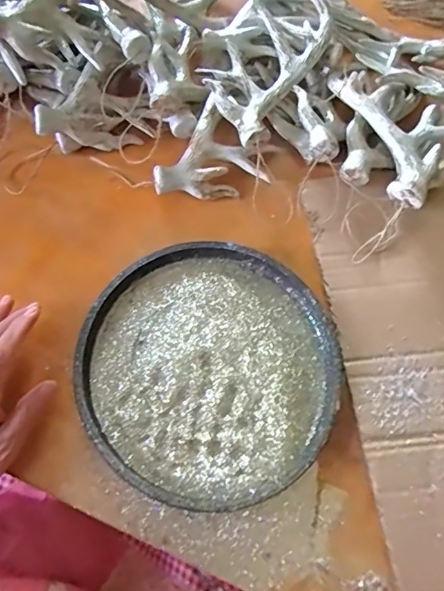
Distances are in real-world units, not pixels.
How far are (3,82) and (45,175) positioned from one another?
10.9 cm

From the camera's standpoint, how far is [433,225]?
50.3 centimetres

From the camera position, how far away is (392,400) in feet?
1.448

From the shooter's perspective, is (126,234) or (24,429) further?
(126,234)

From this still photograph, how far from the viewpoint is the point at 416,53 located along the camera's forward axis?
23.21 inches

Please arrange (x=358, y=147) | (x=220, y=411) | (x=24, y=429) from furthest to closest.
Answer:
(x=358, y=147) > (x=220, y=411) > (x=24, y=429)

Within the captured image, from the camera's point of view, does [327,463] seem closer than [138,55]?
Yes

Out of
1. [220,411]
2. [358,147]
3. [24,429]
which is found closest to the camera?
[24,429]

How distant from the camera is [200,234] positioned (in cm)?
50.8

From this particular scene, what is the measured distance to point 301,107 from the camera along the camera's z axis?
0.507 meters

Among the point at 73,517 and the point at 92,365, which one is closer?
the point at 92,365

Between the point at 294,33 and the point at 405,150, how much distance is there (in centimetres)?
20.8

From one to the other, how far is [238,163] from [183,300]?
16.6 cm

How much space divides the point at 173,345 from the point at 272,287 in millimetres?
114

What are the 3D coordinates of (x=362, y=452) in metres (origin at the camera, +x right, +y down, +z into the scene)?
(0.118, 0.130, 0.428)

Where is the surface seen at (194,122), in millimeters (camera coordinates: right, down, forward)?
(-30, -195, 508)

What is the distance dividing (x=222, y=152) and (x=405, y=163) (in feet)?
0.623

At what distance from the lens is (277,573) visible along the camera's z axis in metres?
0.402

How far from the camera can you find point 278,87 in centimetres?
51.8

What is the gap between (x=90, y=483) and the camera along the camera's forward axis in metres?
0.418

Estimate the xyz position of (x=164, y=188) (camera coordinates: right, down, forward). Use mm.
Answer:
(-61, -115, 488)

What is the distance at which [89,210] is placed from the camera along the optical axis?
0.522 meters

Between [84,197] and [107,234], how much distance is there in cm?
5.3
